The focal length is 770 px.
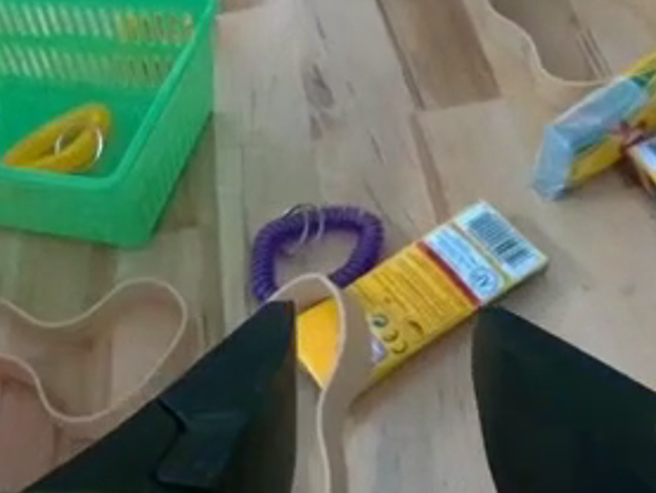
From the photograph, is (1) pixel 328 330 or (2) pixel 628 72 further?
(2) pixel 628 72

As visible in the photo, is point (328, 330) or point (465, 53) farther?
point (465, 53)

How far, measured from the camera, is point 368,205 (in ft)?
1.051

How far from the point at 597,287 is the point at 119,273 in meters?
0.188

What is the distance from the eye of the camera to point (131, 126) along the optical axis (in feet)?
1.182

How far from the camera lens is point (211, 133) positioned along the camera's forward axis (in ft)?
1.173

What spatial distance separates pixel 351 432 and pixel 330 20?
0.224 meters

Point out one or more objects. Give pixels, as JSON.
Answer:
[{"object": "tan band strand", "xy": [323, 472]}]

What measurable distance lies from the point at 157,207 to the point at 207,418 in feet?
0.847

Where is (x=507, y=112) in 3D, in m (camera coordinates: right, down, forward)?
(0.080, -0.060, 0.342)

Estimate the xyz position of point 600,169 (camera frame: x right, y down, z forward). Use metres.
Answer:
(0.107, -0.031, 0.304)

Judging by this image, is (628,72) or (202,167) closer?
(628,72)

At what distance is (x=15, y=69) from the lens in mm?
388

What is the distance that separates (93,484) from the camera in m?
0.060

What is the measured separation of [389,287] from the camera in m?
0.278

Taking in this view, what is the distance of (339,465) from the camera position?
25.2 centimetres

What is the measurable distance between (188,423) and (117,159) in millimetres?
297

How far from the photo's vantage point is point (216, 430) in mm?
69
